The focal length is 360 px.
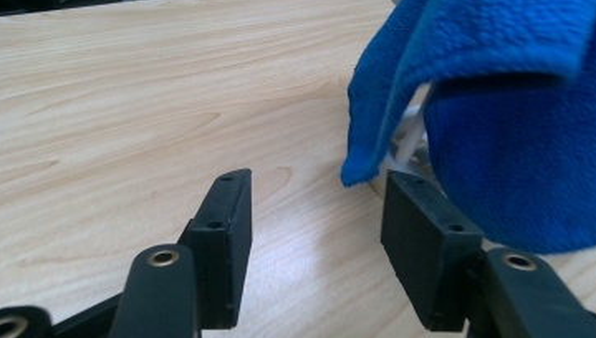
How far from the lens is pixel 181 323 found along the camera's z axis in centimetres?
5.1

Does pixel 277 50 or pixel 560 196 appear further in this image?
pixel 277 50

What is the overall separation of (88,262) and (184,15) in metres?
0.243

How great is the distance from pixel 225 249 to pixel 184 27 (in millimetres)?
286

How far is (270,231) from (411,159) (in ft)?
0.284

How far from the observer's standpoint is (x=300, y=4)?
0.370 metres

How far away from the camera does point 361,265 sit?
0.181 m

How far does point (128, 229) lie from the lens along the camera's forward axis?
17.5cm

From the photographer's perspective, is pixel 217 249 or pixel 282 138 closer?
pixel 217 249

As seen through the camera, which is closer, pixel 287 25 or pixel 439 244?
pixel 439 244

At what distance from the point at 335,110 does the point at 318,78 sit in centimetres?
3.8

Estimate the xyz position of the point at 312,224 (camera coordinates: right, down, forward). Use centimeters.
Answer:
(0.7, 3.0, 19.3)

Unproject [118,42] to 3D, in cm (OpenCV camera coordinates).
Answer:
(-14.2, -10.0, 28.0)

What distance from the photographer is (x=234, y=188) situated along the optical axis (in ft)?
0.300

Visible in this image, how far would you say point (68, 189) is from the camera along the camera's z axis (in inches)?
7.26

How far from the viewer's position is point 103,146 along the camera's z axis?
8.18 inches

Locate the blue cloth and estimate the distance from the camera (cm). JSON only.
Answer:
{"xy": [512, 105], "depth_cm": 13.6}

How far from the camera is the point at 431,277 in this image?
0.079m
